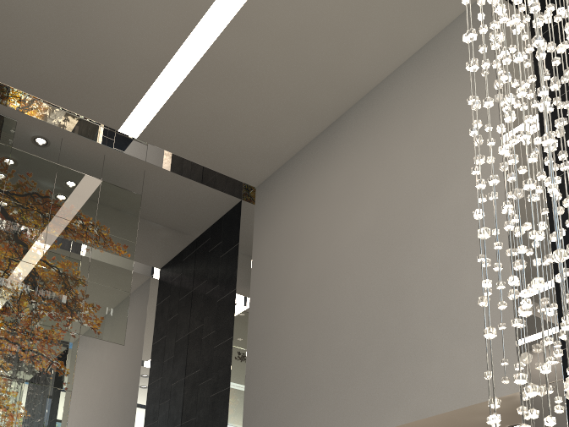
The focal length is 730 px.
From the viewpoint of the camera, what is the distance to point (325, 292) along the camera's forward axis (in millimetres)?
6394

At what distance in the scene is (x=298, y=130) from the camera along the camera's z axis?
7385mm

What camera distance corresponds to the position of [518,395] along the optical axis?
14.3 feet

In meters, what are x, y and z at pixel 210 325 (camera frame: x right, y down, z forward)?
(-0.82, 1.23, 8.08)

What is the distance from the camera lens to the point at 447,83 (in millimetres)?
5981

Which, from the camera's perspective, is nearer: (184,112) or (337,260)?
(337,260)

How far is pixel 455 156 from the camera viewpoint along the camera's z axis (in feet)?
18.3

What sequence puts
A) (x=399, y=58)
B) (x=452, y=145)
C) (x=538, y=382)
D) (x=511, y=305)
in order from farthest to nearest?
1. (x=399, y=58)
2. (x=452, y=145)
3. (x=511, y=305)
4. (x=538, y=382)

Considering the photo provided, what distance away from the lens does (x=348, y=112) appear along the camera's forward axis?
23.3 feet

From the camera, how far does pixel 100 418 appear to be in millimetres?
7409

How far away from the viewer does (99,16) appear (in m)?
6.26

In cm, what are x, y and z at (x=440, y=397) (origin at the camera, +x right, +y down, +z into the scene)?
(106, 122, 480)

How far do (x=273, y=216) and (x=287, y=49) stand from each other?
1.80m

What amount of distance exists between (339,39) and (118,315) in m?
3.20

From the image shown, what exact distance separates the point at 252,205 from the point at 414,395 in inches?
144

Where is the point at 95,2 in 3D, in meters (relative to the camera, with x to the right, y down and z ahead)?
(-1.49, -1.61, 6.14)

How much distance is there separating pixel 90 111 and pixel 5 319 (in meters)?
2.15

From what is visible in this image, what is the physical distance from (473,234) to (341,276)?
146 cm

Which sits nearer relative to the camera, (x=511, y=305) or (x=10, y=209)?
(x=511, y=305)

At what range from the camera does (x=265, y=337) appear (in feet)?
23.0

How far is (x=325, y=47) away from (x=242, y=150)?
1.59 m

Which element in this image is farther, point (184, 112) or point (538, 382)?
point (184, 112)

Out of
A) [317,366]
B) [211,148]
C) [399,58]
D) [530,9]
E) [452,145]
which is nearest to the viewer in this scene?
[530,9]
